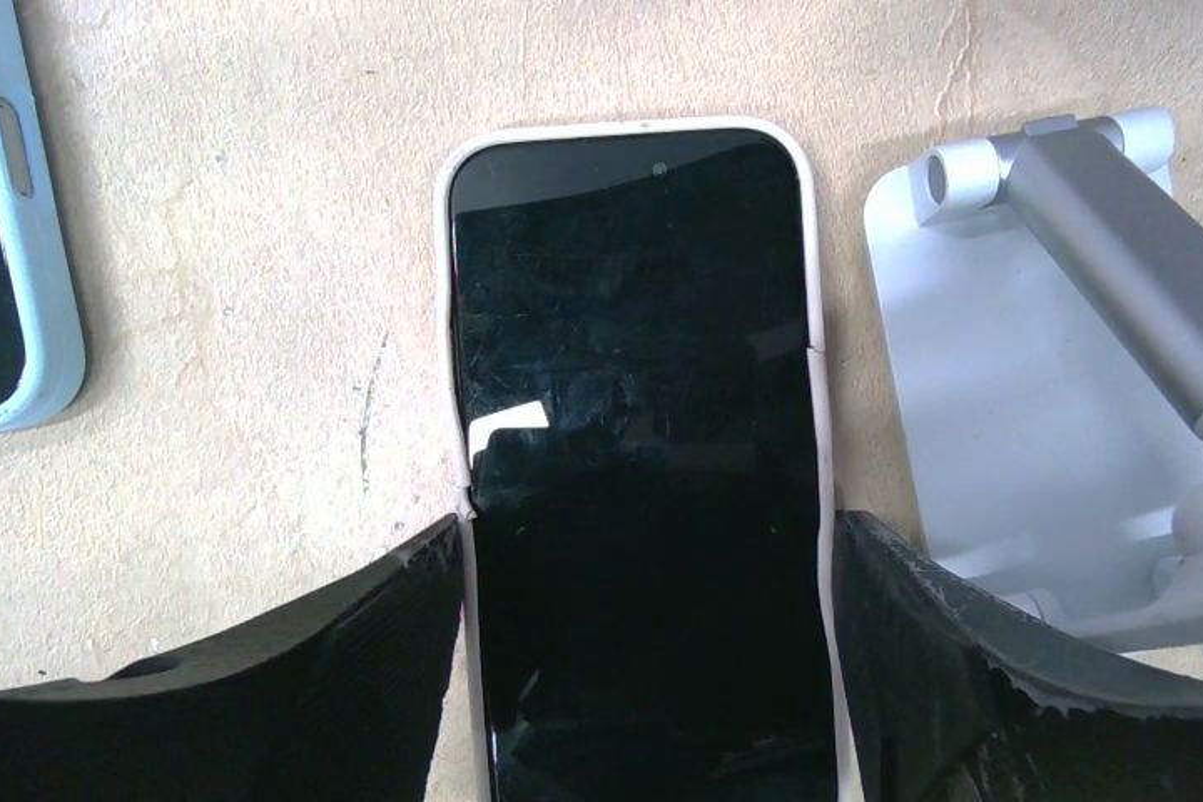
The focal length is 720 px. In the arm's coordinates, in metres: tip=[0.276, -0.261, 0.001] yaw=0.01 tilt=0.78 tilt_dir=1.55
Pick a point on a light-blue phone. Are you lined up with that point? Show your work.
Light-blue phone: pixel (34, 358)
Going straight down, the gripper lands at: (664, 529)
Gap right in the picture: about -0.119 m
Gap up in the picture: about 0.034 m
Picture right, in the arm's axes = (cos(yaw), sin(yaw)) = (cos(0.01), sin(0.01)) = (1.000, 0.010)
Picture up, in the arm's axes = (-sin(yaw), cos(yaw)) = (-0.010, 1.000)
Move = gap right * picture right + gap up * picture up = -0.119 * (1.000, 0.010) + 0.034 * (-0.010, 1.000) = (-0.119, 0.033) m
New position = tip + move = (0.276, -0.261) + (-0.119, 0.033) = (0.157, -0.228) m
Length of the move = sqrt((-0.119)^2 + 0.033^2) = 0.123 m
Lined up (within 0.02 m)? 0.123 >= 0.02, so no
